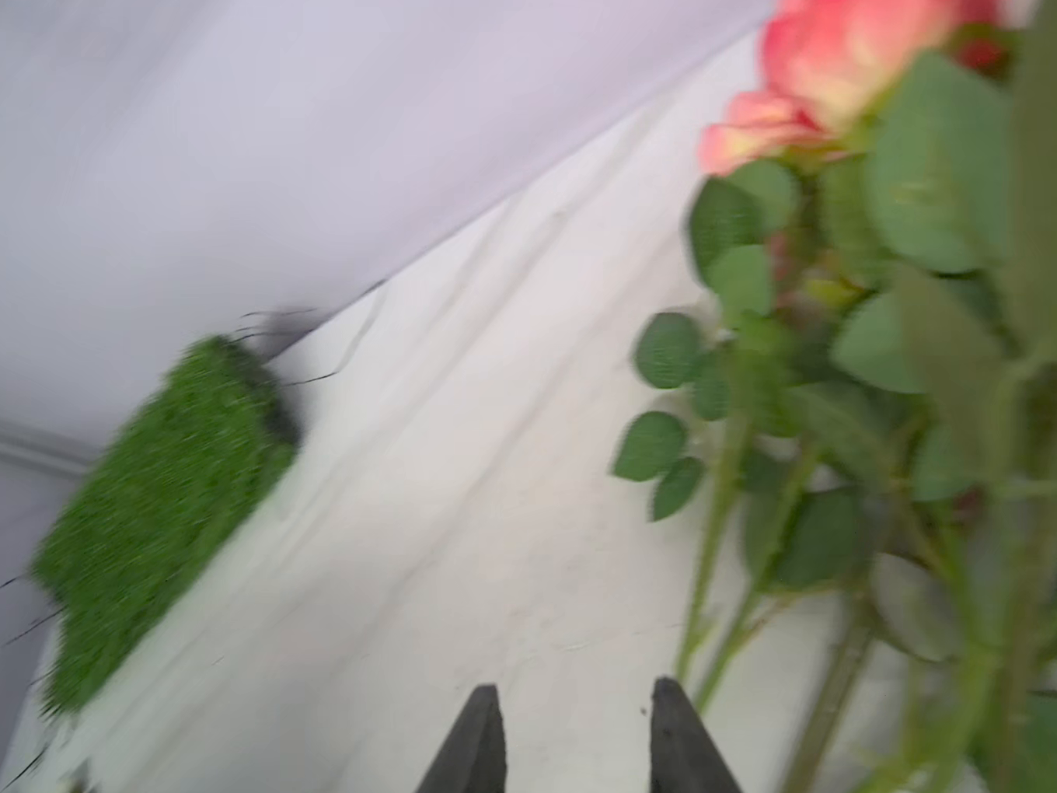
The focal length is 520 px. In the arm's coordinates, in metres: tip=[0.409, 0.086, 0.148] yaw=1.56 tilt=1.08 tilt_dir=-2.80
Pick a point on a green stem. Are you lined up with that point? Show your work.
Green stem: pixel (850, 655)
Where the gripper would land if lowered vertically: (763, 725)
Error right in the image ≈ 0.035 m
Error up in the image ≈ 0.021 m
Image right, in the arm's axes = (cos(yaw), sin(yaw)) = (cos(1.56), sin(1.56)) = (0.011, 1.000)
Image up, in the arm's axes = (-sin(yaw), cos(yaw)) = (-1.000, 0.011)
Move = error right × image right + error up × image up = 0.035 × (0.011, 1.000) + 0.021 × (-1.000, 0.011) = (-0.021, 0.035) m
Goal = tip + move = (0.409, 0.086) + (-0.021, 0.035) = (0.388, 0.121) m
Distance to move = √((-0.021)² + 0.035²) = 0.041 m
Lined up (within 0.02 m)? 0.041 ≥ 0.02, so no
